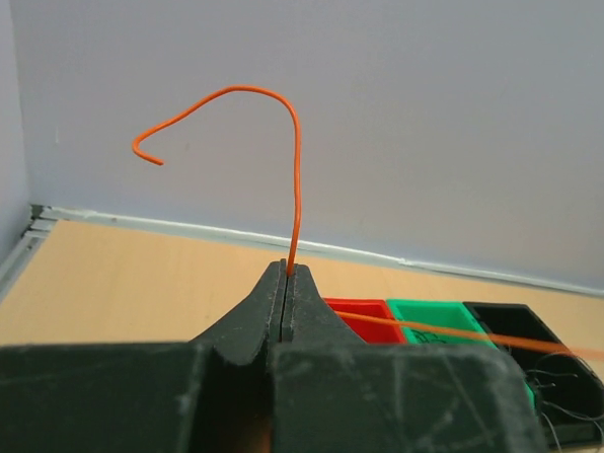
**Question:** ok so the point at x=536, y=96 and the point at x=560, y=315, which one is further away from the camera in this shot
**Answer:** the point at x=560, y=315

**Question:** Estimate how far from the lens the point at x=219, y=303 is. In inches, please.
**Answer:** 20.1 inches

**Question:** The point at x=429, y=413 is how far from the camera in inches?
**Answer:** 1.2 inches

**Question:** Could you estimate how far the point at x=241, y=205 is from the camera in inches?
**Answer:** 25.3 inches

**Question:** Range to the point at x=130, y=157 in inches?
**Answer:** 22.6 inches

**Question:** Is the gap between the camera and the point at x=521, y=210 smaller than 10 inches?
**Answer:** no

